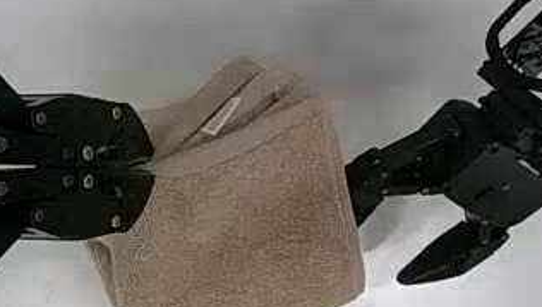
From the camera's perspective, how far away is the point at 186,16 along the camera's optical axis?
0.27 metres

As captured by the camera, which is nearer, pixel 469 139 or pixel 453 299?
pixel 469 139

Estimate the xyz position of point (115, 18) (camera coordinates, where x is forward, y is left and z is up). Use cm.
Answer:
(25.8, 10.6, 9.2)

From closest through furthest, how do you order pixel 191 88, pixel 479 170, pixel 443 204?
pixel 479 170 → pixel 191 88 → pixel 443 204

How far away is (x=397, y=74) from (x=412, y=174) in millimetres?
95

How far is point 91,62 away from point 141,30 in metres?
0.04

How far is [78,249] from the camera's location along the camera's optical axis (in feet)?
0.93

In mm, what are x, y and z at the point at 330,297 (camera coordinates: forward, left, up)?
(298, -48, -117)

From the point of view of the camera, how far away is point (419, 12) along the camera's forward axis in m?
0.32

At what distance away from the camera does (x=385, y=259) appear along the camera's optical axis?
0.36m

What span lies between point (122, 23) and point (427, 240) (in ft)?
1.11

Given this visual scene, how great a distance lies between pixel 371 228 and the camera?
0.35 meters

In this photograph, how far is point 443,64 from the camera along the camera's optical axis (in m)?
0.34

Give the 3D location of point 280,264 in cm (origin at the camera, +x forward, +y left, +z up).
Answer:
(27.9, -0.7, -8.4)

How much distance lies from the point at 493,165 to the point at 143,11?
10.35 inches

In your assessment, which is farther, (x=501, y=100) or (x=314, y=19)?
(x=314, y=19)

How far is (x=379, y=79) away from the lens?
32.2 cm

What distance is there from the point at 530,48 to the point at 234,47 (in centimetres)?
22.2

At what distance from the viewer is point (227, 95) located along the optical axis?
0.27 meters

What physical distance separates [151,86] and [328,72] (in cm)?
13.9

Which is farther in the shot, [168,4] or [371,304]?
[371,304]

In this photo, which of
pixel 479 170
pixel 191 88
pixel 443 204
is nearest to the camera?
pixel 479 170

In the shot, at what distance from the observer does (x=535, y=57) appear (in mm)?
276
